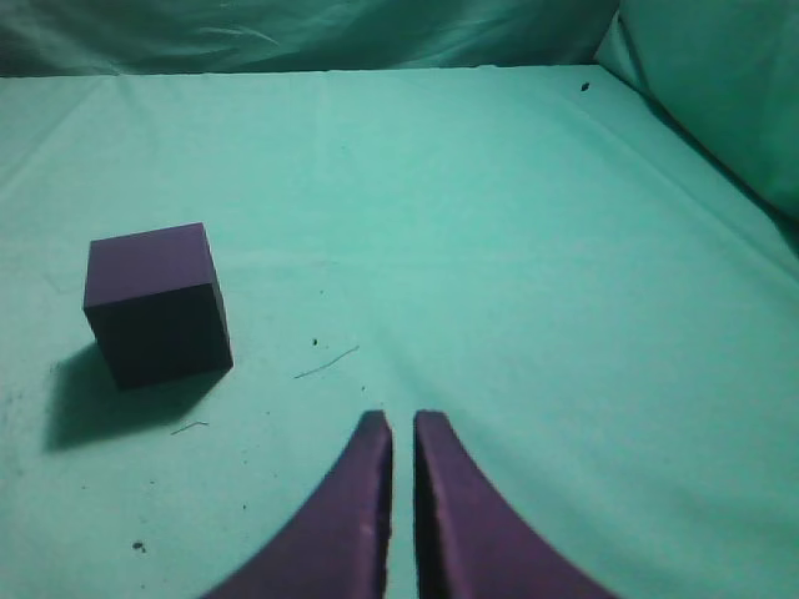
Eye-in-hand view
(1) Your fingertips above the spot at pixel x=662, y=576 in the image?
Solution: Yes.
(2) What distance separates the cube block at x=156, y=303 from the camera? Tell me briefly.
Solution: Around 11.0 inches.
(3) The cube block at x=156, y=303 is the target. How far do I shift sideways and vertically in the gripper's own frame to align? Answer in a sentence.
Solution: You'd move 4.2 inches to the left and 2.1 inches down.
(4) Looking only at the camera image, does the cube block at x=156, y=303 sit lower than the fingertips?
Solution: No.
